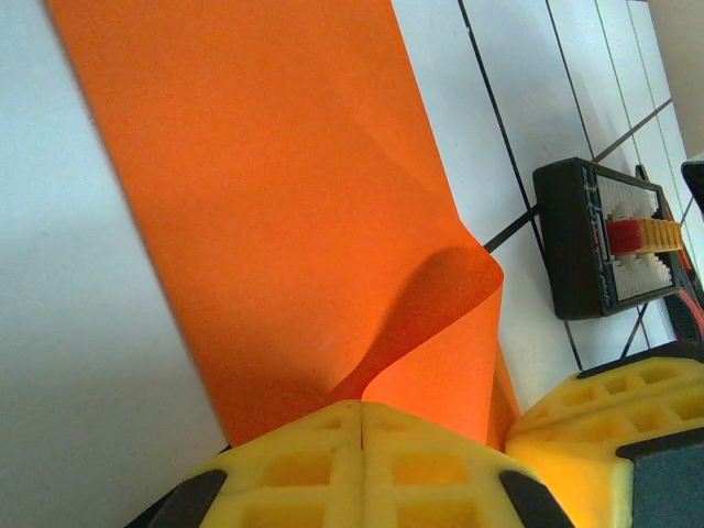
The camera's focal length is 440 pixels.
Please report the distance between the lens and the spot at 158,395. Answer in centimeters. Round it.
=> 8 centimeters
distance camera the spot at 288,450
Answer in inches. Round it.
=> 3 inches
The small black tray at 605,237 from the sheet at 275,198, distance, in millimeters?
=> 156 millimeters
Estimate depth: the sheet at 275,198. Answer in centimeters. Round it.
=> 10 centimeters
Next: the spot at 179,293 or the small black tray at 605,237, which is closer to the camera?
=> the spot at 179,293
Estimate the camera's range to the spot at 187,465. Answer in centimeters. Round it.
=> 8 centimeters
